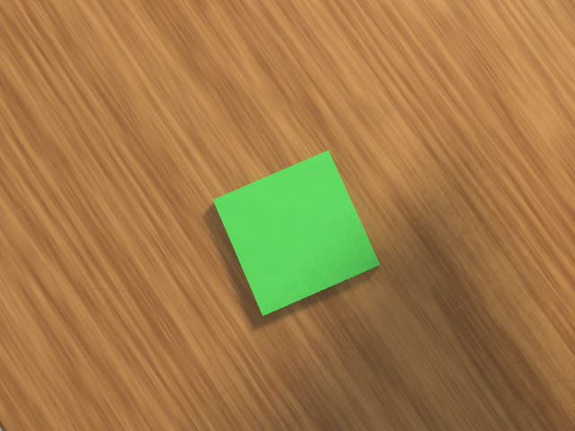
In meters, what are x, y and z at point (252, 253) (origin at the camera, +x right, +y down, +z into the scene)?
(-0.017, 0.018, 0.464)

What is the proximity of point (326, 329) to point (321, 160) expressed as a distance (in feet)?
0.27

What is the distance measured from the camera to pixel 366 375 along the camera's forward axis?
460 millimetres

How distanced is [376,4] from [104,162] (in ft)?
0.52

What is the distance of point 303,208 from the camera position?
0.47 metres

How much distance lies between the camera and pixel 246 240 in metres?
0.47

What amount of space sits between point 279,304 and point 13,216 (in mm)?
139

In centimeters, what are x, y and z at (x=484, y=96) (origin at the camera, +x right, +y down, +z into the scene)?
(9.8, -5.9, 47.7)

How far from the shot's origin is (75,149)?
478 mm

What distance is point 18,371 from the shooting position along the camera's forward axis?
0.46 m

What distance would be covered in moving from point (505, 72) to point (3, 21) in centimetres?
25.5

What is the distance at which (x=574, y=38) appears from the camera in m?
0.48

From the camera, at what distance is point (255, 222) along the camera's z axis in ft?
1.53

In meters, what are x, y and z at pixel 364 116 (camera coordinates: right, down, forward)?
(0.038, -0.049, 0.477)

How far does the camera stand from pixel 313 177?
0.47m

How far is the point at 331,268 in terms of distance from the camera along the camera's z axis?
46.2 cm

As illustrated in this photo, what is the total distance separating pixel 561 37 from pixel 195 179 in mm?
197

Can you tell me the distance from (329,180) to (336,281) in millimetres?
50
